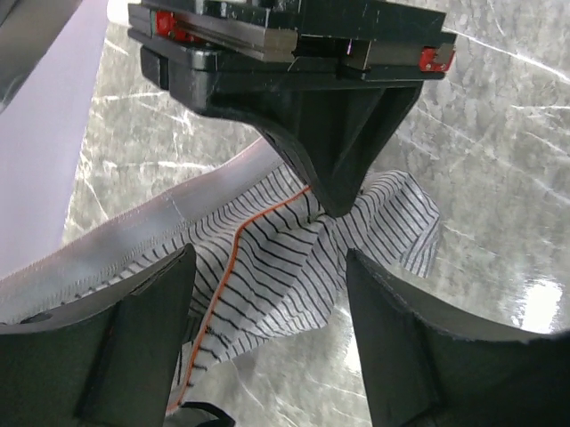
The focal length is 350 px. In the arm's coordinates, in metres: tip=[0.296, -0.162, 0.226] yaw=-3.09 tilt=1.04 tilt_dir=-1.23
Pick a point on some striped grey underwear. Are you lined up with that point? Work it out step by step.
Striped grey underwear: pixel (272, 251)
Going straight down, the gripper lands at: (322, 255)
Error right in the image ≈ -0.024 m
Error up in the image ≈ 0.001 m
Image right, in the arm's axes = (cos(yaw), sin(yaw)) = (cos(-3.09), sin(-3.09)) = (-0.999, -0.052)
Image up, in the arm's axes = (-sin(yaw), cos(yaw)) = (0.052, -0.999)
Move = error right × image right + error up × image up = -0.024 × (-0.999, -0.052) + 0.001 × (0.052, -0.999) = (0.024, 0.000) m
Goal = tip + move = (0.296, -0.162) + (0.024, 0.000) = (0.320, -0.162) m
Distance to move = √(0.024² + 0.000²) = 0.024 m
Lined up (within 0.02 m)? 0.024 ≥ 0.02, so no
